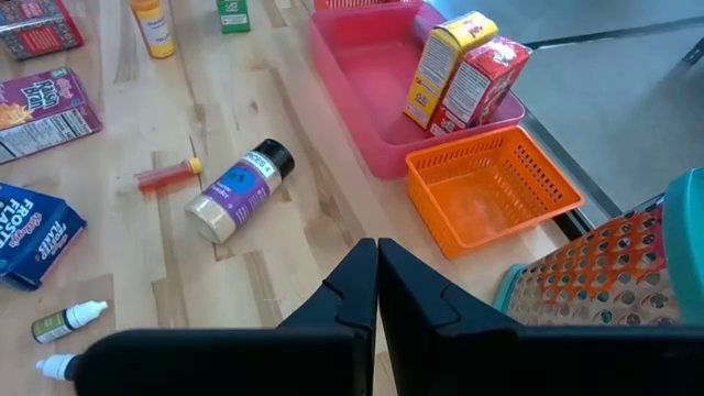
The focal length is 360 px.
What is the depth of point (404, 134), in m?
0.456
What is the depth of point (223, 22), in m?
0.518
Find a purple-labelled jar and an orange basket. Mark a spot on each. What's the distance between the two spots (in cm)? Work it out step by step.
Purple-labelled jar: pixel (221, 209), depth: about 31.8 cm
Orange basket: pixel (490, 187), depth: about 42.2 cm
Difference across the image: about 28.2 cm
Depth difference = 42.2 - 31.8 = 10.4 cm
Straight-line distance = sqrt(difference across the image^2 + depth difference^2) = sqrt(28.2^2 + 10.4^2) = 30.1 cm
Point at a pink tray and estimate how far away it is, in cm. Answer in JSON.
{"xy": [365, 45], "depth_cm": 54.4}
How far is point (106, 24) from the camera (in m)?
0.517
